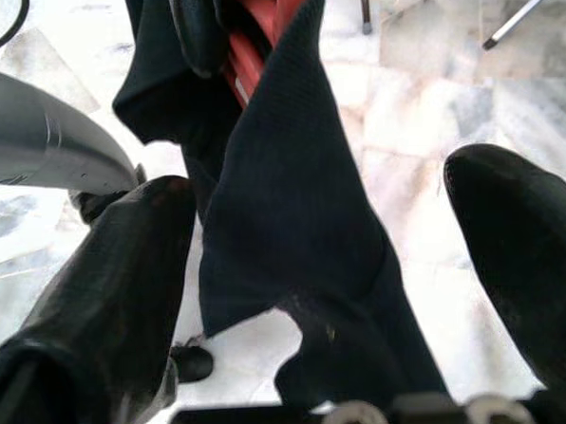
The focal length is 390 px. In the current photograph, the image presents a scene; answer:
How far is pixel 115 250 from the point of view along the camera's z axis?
63mm

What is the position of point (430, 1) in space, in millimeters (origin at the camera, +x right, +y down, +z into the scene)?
(445, -636, 1130)

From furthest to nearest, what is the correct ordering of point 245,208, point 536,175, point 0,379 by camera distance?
1. point 245,208
2. point 536,175
3. point 0,379

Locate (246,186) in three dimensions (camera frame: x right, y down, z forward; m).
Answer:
(-0.009, -0.006, 0.095)

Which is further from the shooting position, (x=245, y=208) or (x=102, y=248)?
(x=245, y=208)

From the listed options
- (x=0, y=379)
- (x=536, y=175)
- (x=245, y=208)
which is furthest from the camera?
(x=245, y=208)

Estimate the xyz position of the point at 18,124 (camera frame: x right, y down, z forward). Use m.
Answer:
(-0.211, -0.070, 0.303)

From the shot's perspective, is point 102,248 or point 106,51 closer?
point 102,248

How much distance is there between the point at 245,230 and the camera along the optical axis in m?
0.106

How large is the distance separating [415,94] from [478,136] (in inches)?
7.75

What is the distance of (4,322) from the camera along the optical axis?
82.1 cm

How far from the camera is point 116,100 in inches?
6.31

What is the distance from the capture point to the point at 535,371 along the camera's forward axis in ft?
0.239

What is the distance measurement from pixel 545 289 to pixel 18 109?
14.28 inches

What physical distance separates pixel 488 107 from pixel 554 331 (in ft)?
3.675

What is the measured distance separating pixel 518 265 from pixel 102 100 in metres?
1.083

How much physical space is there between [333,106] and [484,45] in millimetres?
1234

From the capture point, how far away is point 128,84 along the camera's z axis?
0.518 ft

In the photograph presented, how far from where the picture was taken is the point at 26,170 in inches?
13.08

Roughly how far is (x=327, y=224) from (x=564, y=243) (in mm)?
53

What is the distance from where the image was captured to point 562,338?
2.57 inches

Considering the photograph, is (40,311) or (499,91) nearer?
(40,311)

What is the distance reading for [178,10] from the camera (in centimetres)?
10.3
